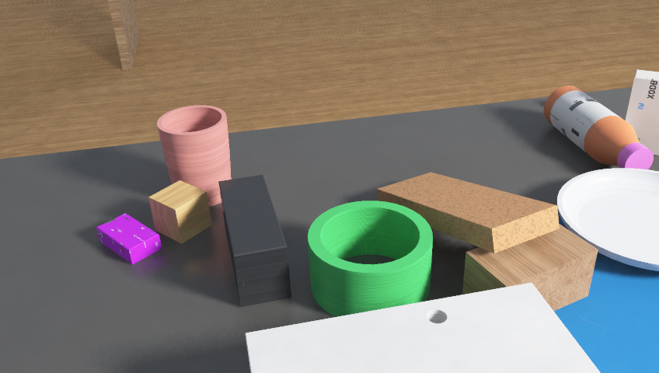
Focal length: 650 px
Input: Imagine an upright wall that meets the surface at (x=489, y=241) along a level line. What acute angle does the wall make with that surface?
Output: 1 deg
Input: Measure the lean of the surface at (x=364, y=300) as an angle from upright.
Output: 0 deg
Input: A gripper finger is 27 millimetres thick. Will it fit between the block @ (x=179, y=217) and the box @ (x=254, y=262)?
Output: nope
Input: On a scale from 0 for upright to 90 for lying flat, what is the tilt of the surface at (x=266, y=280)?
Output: 0 deg
